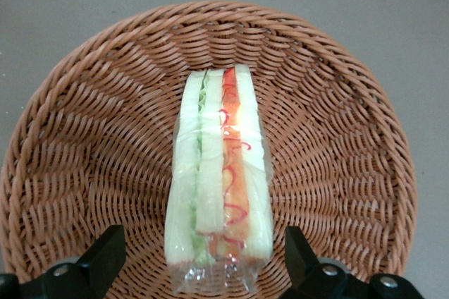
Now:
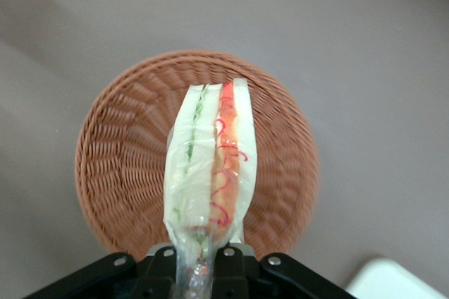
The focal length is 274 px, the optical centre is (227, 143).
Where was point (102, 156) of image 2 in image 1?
[57, 166]
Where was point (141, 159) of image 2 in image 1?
[124, 174]
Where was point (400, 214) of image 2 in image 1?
out of view
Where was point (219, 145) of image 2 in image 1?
moved
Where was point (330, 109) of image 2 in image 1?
[408, 128]
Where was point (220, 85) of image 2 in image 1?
moved
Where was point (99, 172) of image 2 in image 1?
[49, 194]
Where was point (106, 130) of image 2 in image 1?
[70, 121]
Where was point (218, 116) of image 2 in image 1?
moved
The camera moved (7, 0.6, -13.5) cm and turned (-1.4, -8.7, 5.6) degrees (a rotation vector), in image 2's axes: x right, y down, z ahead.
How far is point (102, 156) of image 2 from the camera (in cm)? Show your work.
In image 1: (57, 166)
Lens distortion: small
Without the rotation = (57, 166) rotated by (1.4, 8.7, -5.6) degrees = (113, 171)
Shift in y = 171 - 156 = 15 px
Pixels from centre = 171 - 143 = 28 px
Depth = (focal length · move down - pixels from centre · move ahead) / shift = (274 · 0.6 - 28 · (-13.5)) / 15 = (164.4 - (-378)) / 15 = 542.4 / 15 = 36.2 cm
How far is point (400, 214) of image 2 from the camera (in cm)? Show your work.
In image 1: out of view, so can't triangulate
Depth ≈ 37.1 cm
